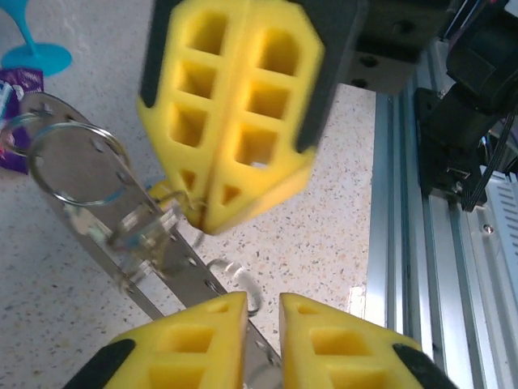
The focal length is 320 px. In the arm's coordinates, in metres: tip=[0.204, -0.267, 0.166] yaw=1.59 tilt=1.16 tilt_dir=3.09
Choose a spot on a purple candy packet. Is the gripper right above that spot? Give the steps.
Purple candy packet: pixel (20, 81)
Where the gripper would land: (231, 386)
Gap right in the image ≈ -0.239 m
Gap up in the image ≈ 0.261 m
Image right, in the arm's axes = (cos(yaw), sin(yaw)) = (cos(1.59), sin(1.59)) = (-0.019, 1.000)
Image up, in the arm's axes = (-sin(yaw), cos(yaw)) = (-1.000, -0.019)
Move = gap right × image right + gap up × image up = -0.239 × (-0.019, 1.000) + 0.261 × (-1.000, -0.019) = (-0.256, -0.244) m
Goal = tip + move = (0.204, -0.267) + (-0.256, -0.244) = (-0.052, -0.511) m
Distance to move = √((-0.256)² + (-0.244)²) = 0.354 m
Lined up (within 0.02 m)? 0.354 ≥ 0.02, so no
